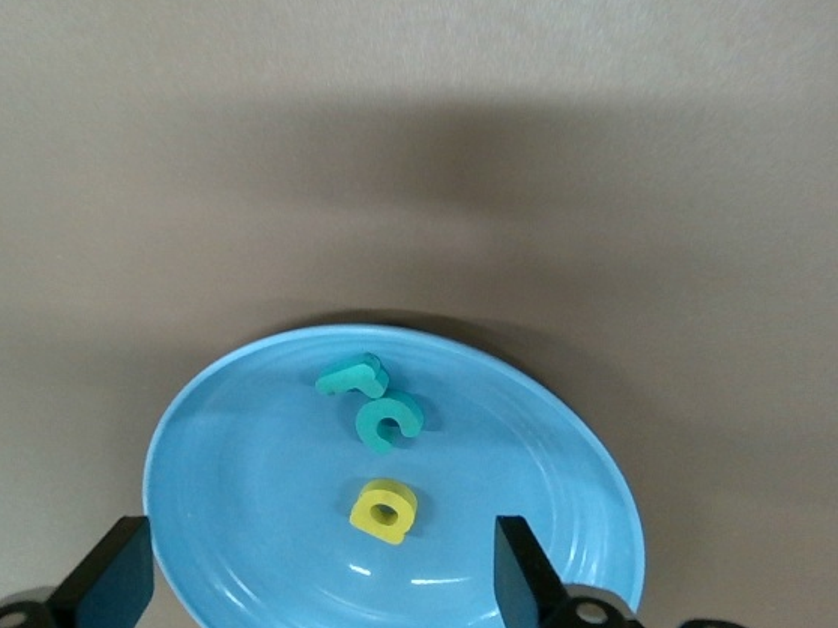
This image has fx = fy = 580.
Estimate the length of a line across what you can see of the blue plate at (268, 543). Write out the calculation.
Physical size ~ 18.5 cm
Edge pixels: (143, 493), (631, 493)
Size in the image = 631 - 143 = 488 px
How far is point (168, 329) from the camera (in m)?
0.239
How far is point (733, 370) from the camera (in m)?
0.199
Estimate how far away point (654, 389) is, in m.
0.207
